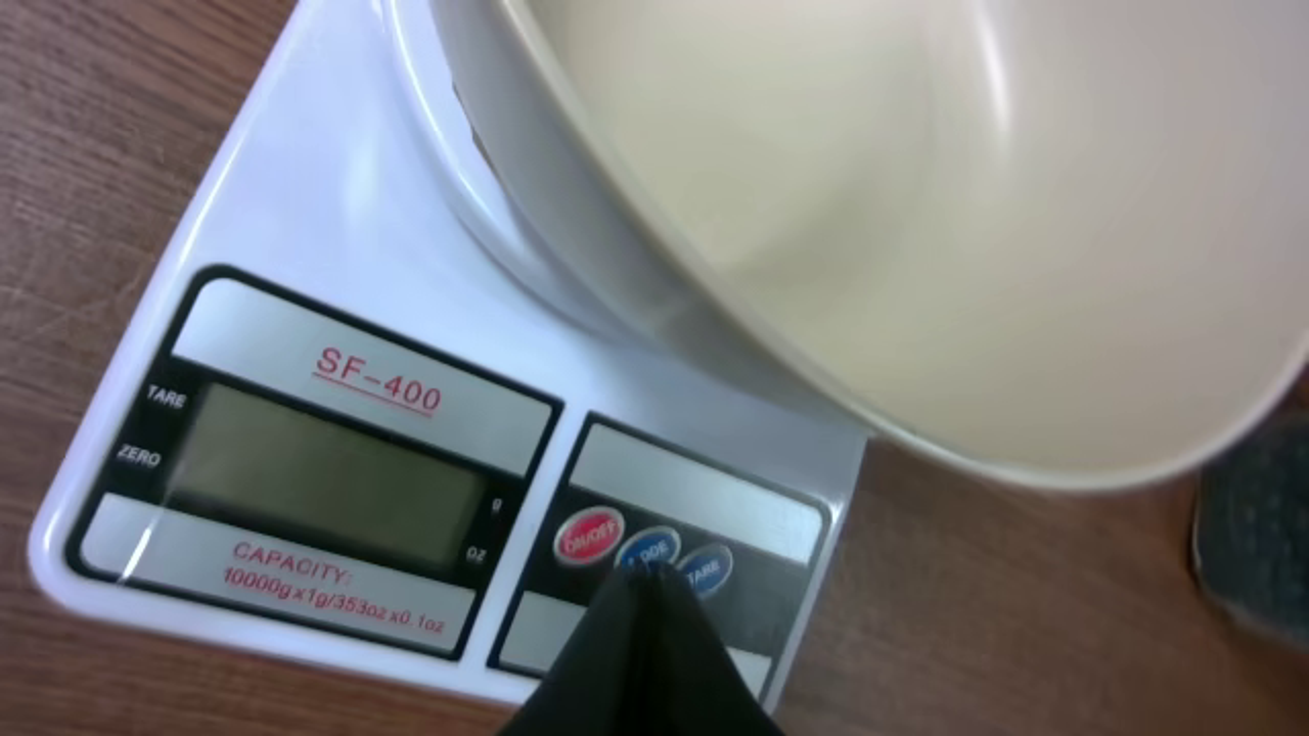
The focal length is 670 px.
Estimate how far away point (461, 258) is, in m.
0.127
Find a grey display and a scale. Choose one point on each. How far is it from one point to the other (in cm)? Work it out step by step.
Grey display: pixel (279, 463), depth: about 11.6 cm
Scale: pixel (393, 442), depth: about 12.3 cm
Offset in the image plane: about 1.8 cm
Depth offset = 12.3 - 11.6 = 0.7 cm
Total distance = sqrt(offset in the image plane^2 + depth offset^2) = sqrt(1.8^2 + 0.7^2) = 1.9 cm
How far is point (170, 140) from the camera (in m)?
0.129
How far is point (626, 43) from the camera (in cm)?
13.0
